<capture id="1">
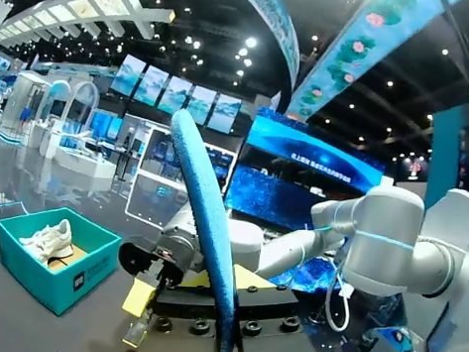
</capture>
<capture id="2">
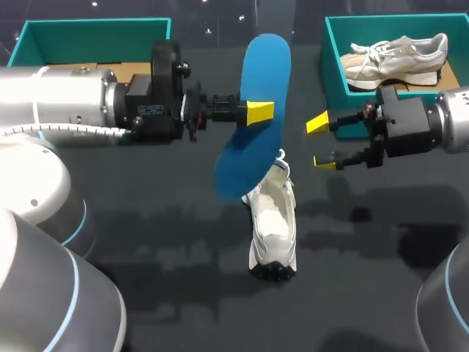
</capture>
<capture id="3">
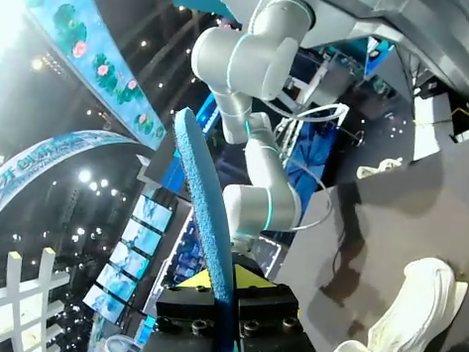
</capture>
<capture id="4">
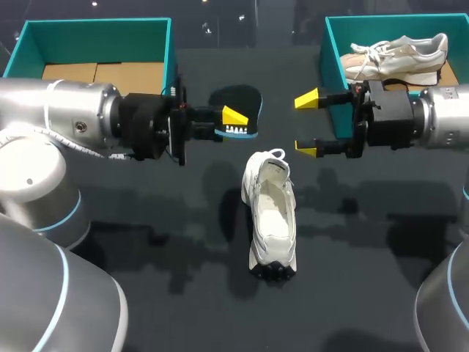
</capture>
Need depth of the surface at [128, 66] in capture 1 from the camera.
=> Depth: 19.7 ft.
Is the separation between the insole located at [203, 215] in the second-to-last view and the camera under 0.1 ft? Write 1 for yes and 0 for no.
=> 0
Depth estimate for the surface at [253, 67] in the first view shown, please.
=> About 17.7 ft from the camera.
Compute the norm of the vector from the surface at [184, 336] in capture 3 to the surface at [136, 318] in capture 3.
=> It's about 25.4 ft.
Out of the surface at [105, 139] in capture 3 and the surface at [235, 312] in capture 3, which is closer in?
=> The closer one is the surface at [235, 312] in capture 3.
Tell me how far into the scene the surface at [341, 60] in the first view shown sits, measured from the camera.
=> Roughly 12.4 ft.
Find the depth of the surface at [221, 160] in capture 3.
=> Roughly 8.2 ft.
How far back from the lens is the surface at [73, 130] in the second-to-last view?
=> 12.2 ft or so.
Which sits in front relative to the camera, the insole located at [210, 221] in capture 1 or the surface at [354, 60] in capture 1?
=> The nearer one is the insole located at [210, 221] in capture 1.
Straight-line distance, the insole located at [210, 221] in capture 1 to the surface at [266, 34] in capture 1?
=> Around 16.9 ft.
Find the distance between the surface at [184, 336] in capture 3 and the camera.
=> That's 0.2 ft.
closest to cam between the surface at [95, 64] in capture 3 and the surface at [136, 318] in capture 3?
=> That would be the surface at [95, 64] in capture 3.
